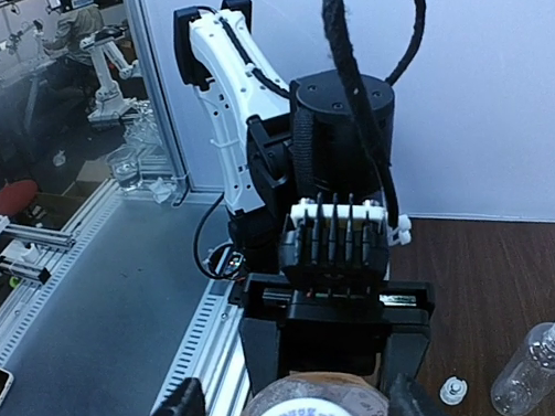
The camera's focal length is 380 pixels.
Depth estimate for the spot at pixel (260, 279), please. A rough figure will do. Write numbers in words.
Nineteen centimetres.

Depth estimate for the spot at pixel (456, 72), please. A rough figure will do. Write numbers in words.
Fifty-six centimetres.

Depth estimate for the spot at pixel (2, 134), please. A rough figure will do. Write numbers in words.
Two hundred sixty-three centimetres.

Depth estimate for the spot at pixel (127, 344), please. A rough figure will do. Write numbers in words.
Fifty-six centimetres.

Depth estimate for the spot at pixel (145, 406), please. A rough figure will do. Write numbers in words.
Forty-seven centimetres.

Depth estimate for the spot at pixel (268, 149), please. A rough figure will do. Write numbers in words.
Twenty-nine centimetres.

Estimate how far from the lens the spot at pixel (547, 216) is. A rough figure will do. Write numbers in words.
Sixty-nine centimetres.

